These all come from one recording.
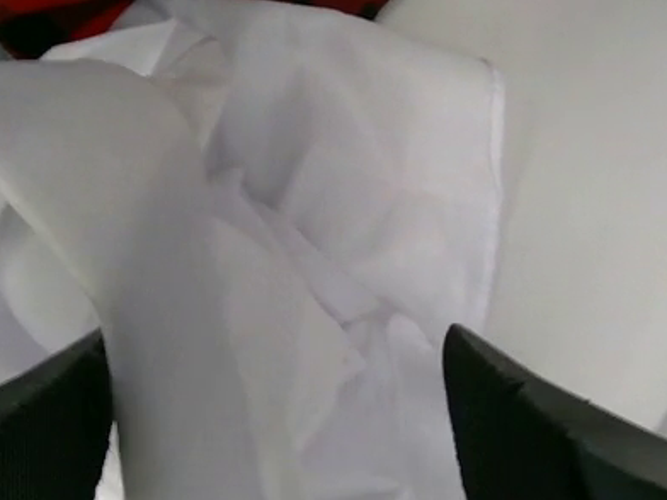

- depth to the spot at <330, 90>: 38 cm.
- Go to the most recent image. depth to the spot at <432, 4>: 43 cm.
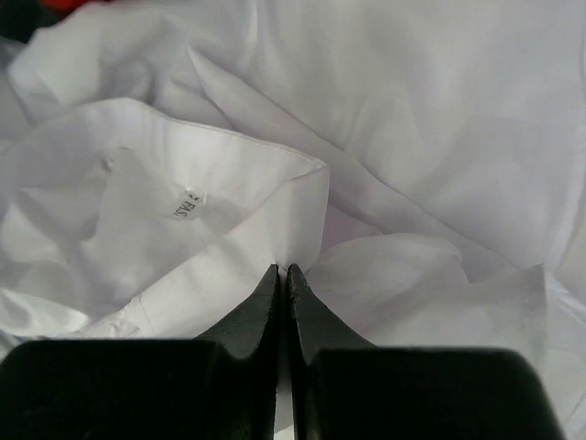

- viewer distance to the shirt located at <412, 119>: 21 cm.
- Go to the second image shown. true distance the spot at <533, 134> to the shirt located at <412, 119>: 7 cm.
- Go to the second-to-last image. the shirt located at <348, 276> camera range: 38 cm.
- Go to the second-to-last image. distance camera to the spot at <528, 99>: 42 cm.
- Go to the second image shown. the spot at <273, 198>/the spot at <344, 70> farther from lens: The spot at <344, 70>.
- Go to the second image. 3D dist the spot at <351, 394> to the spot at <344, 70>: 21 cm.
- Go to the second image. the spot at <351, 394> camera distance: 3 cm.
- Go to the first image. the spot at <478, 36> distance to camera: 43 cm.
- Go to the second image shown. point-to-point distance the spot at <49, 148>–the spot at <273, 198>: 15 cm.
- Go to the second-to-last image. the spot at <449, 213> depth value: 39 cm.
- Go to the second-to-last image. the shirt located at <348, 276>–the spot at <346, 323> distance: 3 cm.
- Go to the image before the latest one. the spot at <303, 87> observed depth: 38 cm.
